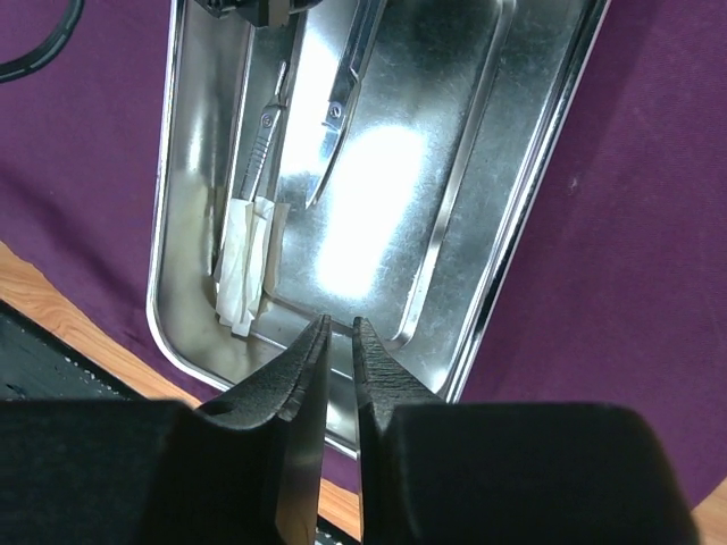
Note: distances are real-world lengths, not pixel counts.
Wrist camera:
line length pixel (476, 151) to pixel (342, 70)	72 mm
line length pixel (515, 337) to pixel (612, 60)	118 mm
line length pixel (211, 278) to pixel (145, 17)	146 mm
